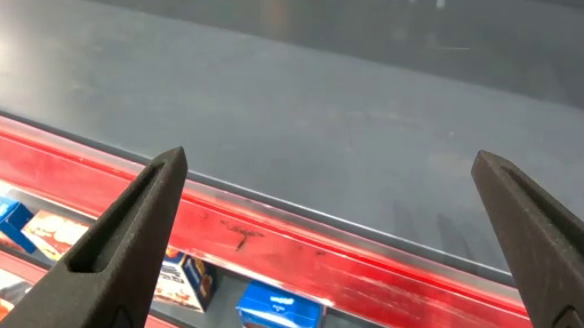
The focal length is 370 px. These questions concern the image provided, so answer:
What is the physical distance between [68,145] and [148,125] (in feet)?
0.14

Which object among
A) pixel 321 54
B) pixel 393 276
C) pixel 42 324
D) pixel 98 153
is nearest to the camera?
pixel 42 324

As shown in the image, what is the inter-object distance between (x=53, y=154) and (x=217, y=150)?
0.308 ft

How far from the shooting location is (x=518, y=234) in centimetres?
9.5

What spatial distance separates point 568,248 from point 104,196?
0.708ft

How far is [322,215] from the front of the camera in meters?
0.18

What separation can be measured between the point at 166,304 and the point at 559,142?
0.54 metres

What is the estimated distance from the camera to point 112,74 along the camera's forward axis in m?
0.25

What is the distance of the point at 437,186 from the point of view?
0.623 ft

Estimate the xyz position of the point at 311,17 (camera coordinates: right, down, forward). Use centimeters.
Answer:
(1.5, -11.1, 28.8)

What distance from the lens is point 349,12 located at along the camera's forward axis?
292 mm

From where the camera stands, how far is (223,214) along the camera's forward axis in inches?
7.38

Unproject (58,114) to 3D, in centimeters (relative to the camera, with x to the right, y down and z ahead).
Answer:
(-13.7, -2.9, 22.7)

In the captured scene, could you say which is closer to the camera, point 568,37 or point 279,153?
point 279,153

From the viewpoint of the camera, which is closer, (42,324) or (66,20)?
(42,324)

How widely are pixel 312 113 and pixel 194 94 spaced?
75 mm

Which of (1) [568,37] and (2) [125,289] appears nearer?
(2) [125,289]

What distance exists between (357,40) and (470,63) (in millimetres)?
78

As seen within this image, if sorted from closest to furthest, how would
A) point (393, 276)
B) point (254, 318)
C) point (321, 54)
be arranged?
point (393, 276) → point (321, 54) → point (254, 318)

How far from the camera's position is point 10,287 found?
1.00 metres

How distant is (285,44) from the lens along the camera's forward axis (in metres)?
0.27

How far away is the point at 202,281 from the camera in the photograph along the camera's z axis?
520 mm

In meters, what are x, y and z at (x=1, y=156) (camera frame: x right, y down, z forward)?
(-0.175, -0.005, 0.233)
